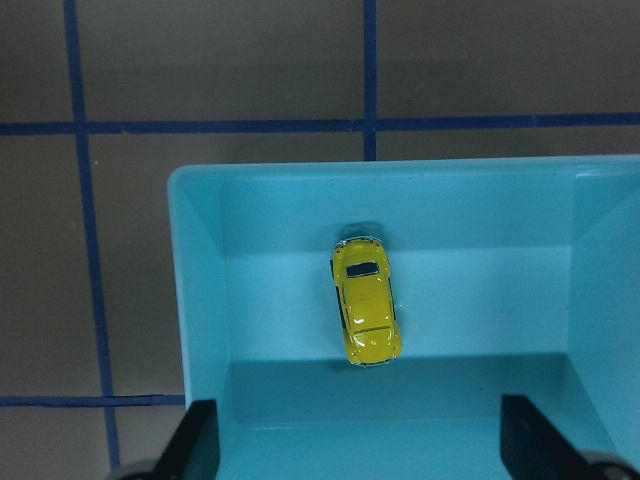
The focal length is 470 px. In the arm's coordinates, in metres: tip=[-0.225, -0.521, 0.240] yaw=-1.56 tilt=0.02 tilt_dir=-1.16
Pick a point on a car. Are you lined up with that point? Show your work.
Car: at (361, 270)
Spot straight below the gripper: (331, 282)
Gap right in the image ≈ 0.023 m
Gap up in the image ≈ 0.012 m
Image right, in the arm's axes = (cos(yaw), sin(yaw)) = (cos(-1.56), sin(-1.56)) = (0.011, -1.000)
Image up, in the arm's axes = (-sin(yaw), cos(yaw)) = (1.000, 0.011)
Move = gap right × image right + gap up × image up = 0.023 × (0.011, -1.000) + 0.012 × (1.000, 0.011) = (0.012, -0.023) m
Goal = tip + move = (-0.225, -0.521) + (0.012, -0.023) = (-0.213, -0.544) m
Distance to move = √(0.012² + (-0.023)²) = 0.026 m
Lined up (within 0.02 m)? 0.026 ≥ 0.02, so no
